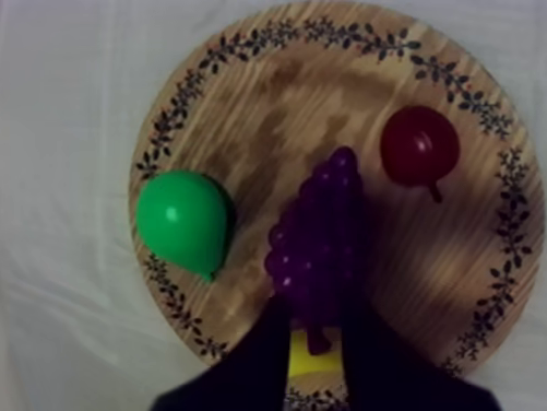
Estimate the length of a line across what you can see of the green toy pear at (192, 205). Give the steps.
True span: about 6.7 cm
Endpoints: (165, 260), (207, 176)
Span in pixels = sqrt((207 - 165)^2 + (260 - 176)^2) = 94 px
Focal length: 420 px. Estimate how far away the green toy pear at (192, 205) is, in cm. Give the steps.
Depth = focal length * true span / span in pixels = 420 * 6.7 / 94 = 29.9 cm
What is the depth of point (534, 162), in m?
0.250
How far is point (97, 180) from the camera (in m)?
0.365
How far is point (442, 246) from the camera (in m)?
0.288
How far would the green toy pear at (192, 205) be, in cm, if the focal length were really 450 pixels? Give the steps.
Depth = focal length * true span / span in pixels = 450 * 6.7 / 94 = 32.1 cm
